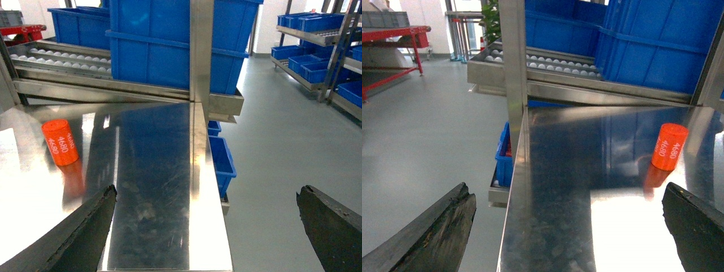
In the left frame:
**Question:** Sideways move to line up with the capacitor at 59,142, please.
**Answer:** Left by 10.0 inches

**Question:** How far ahead along the tool axis is the capacitor at 59,142 from the TCP?
**Answer:** 11.5 inches

